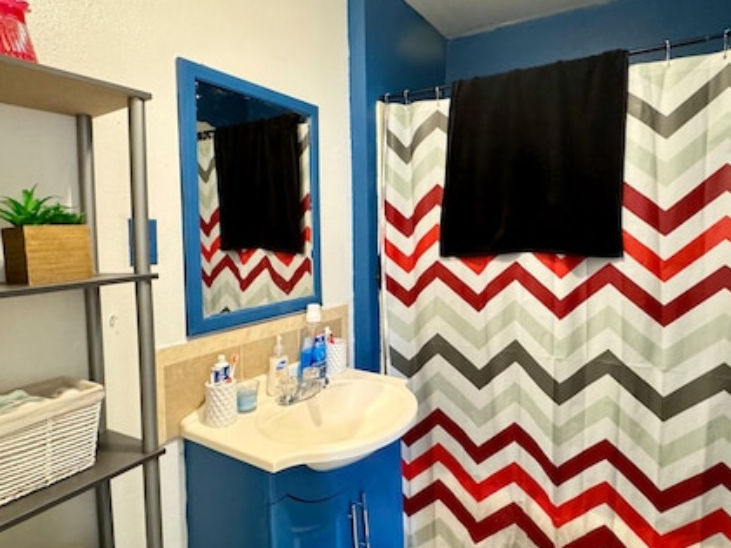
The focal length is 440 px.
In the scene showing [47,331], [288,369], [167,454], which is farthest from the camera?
[288,369]

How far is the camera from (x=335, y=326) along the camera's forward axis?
172 cm

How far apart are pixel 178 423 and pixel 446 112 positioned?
136cm

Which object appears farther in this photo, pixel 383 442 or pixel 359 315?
pixel 359 315

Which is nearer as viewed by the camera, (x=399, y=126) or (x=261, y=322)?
(x=261, y=322)

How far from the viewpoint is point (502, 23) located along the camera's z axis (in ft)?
6.98

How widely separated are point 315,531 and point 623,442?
1.04 metres

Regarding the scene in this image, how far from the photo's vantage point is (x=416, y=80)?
2.06 m

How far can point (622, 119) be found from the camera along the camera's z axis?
1.33 meters

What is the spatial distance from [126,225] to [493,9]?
187 cm

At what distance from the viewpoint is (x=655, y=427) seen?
1.39 m

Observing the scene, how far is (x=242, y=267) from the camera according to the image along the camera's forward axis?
1.41 meters

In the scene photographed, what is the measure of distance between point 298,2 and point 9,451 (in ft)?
4.84

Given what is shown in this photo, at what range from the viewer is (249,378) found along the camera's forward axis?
1.42 meters

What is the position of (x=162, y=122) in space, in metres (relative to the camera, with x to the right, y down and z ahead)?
(-0.52, -0.40, 1.16)

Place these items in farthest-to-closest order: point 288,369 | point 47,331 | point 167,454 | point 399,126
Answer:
point 399,126 → point 288,369 → point 167,454 → point 47,331

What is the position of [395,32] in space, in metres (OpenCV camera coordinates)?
(0.14, -1.07, 1.88)

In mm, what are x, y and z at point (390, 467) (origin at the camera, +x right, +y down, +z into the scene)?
(91, 622, 1449)

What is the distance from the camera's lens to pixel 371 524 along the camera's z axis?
54.2 inches

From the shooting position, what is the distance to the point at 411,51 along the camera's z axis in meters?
2.00

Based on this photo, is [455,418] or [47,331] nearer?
[47,331]

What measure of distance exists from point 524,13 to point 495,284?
4.56ft

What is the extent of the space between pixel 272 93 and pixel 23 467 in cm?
115
